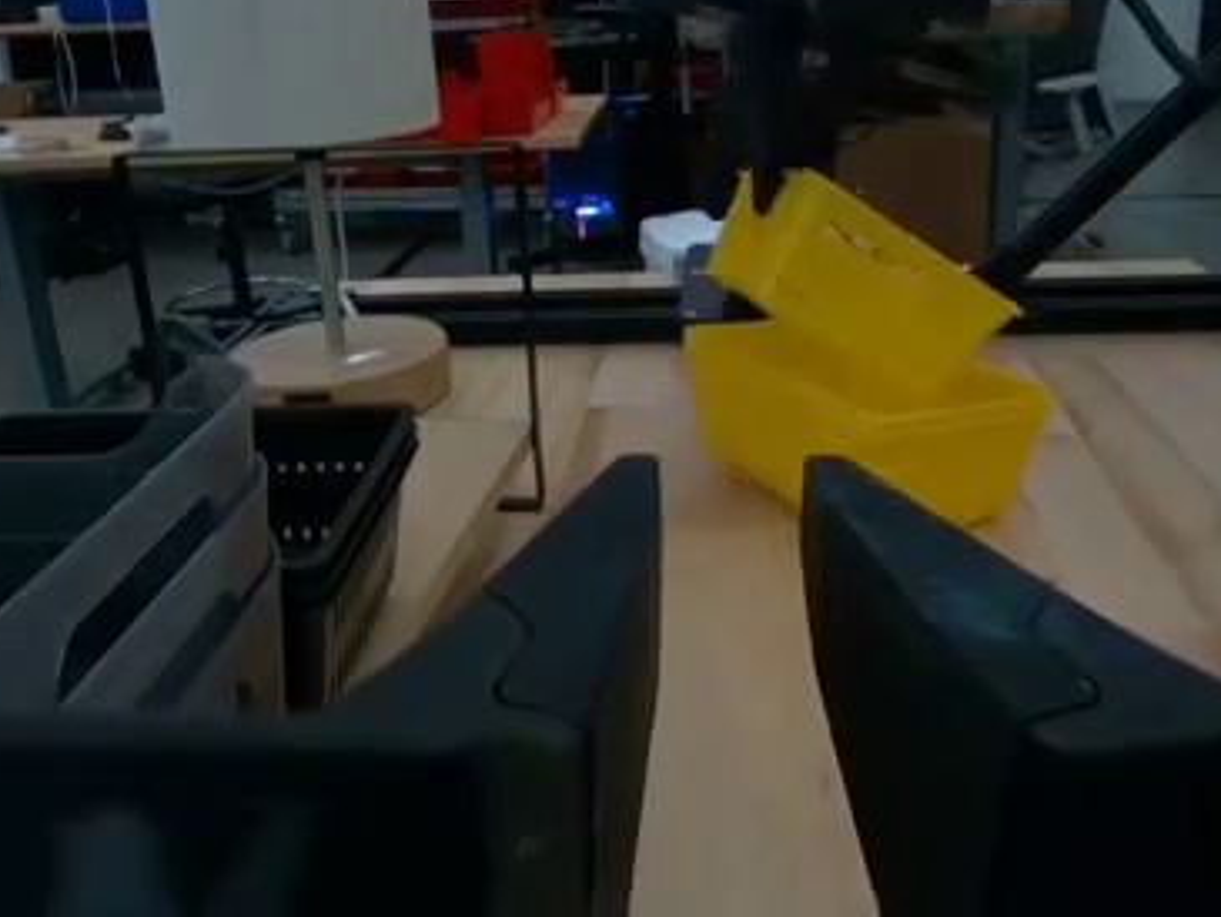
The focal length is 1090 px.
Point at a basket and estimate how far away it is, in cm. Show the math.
Location: (787, 403)
Edges: (698, 397), (1026, 463)
Size in the image = sqrt((1026 - 698)^2 + (463 - 397)^2) = 335 px
True size: about 16.1 cm
Distance from the camera = focal length * true size / size in the image = 1090 * 16.1 / 335 = 52.4 cm
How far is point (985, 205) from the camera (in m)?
2.525
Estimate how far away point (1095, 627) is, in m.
0.070
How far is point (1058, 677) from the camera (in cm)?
6.3
